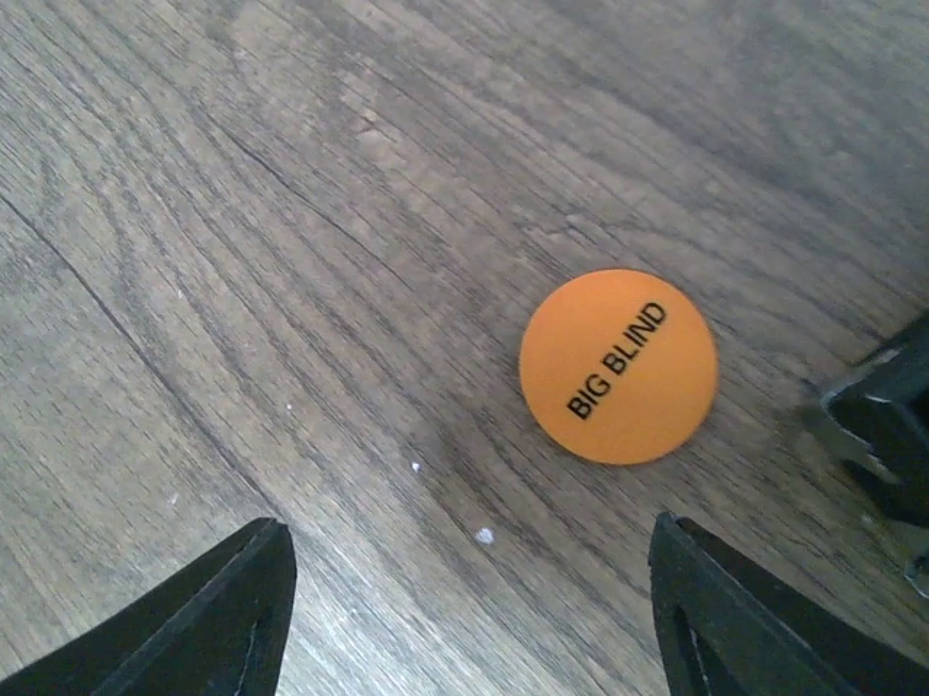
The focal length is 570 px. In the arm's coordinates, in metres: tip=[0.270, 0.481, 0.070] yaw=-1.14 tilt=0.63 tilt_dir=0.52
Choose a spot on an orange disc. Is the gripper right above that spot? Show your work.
Orange disc: at (617, 355)
Where the gripper would land: (482, 521)
Error right in the picture ≈ 0.034 m
Error up in the picture ≈ 0.040 m
Picture right, in the arm's axes = (cos(yaw), sin(yaw)) = (cos(-1.14), sin(-1.14)) = (0.418, -0.909)
Picture up, in the arm's axes = (-sin(yaw), cos(yaw)) = (0.909, 0.418)
Move = error right × picture right + error up × picture up = 0.034 × (0.418, -0.909) + 0.040 × (0.909, 0.418) = (0.051, -0.014) m
New position = tip + move = (0.270, 0.481) + (0.051, -0.014) = (0.321, 0.467) m
Distance to move = √(0.051² + (-0.014)²) = 0.053 m
Lined up (within 0.02 m)? 0.053 ≥ 0.02, so no
